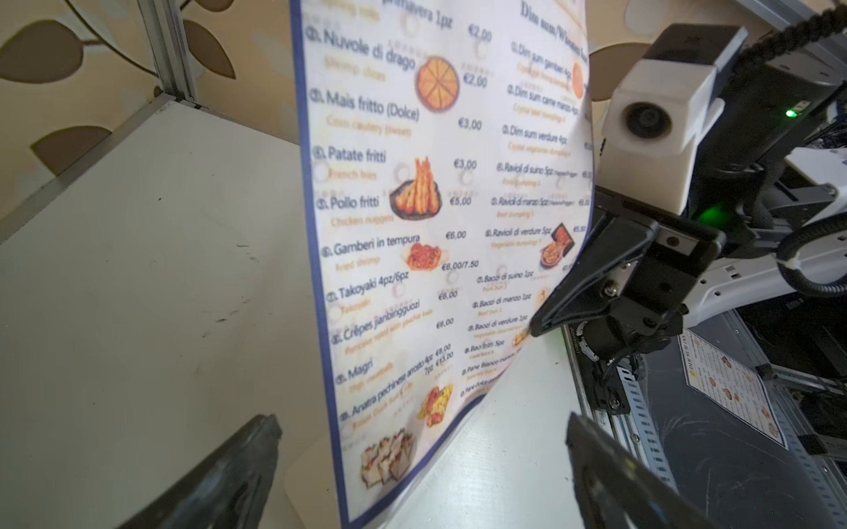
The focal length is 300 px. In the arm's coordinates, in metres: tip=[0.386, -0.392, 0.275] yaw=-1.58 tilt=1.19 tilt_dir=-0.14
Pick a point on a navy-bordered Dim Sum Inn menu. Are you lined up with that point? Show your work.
Navy-bordered Dim Sum Inn menu: at (413, 206)
Spot straight below the gripper: (387, 457)
Offset right in the picture ≈ -0.015 m (measured parallel to the ground, though from here the point appears right of the landing spot)
Offset up in the picture ≈ 0.062 m
Picture right, in the arm's axes = (cos(yaw), sin(yaw)) = (cos(-1.58), sin(-1.58)) = (-0.009, -1.000)
Picture up, in the arm's axes = (-sin(yaw), cos(yaw)) = (1.000, -0.009)
Move = offset right × picture right + offset up × picture up = -0.015 × (-0.009, -1.000) + 0.062 × (1.000, -0.009) = (0.062, 0.014) m
New position = tip + move = (0.386, -0.392) + (0.062, 0.014) = (0.448, -0.378) m
Distance to move = √(0.062² + 0.014²) = 0.064 m
Lined up (within 0.02 m)? 0.064 ≥ 0.02, so no
